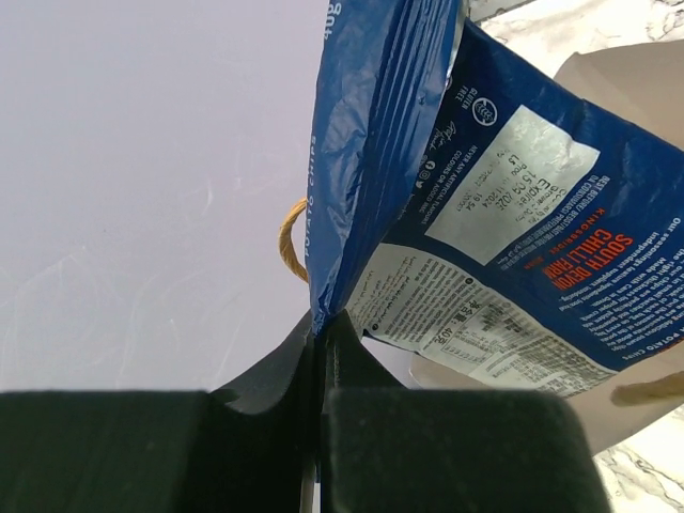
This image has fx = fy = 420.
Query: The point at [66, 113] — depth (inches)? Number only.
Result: 9.4
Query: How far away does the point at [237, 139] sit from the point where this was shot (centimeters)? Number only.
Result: 30.2
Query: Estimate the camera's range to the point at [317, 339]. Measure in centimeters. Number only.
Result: 10.9
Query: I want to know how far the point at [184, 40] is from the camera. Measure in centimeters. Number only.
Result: 27.5
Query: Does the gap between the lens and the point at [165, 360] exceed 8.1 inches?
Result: Yep.
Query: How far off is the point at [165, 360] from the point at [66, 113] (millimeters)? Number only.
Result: 165
